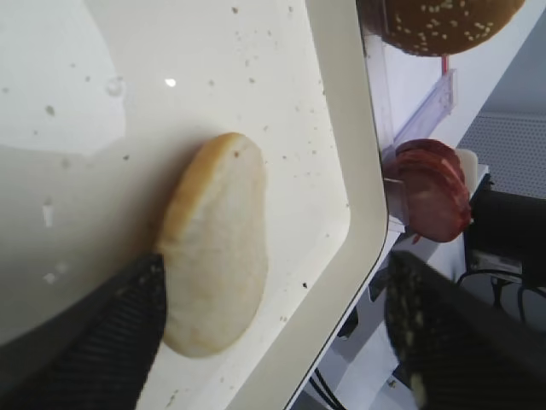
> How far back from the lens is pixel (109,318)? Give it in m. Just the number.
0.085
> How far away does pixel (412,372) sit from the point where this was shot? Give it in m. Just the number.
0.104
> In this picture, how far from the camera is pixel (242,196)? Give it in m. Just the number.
0.164
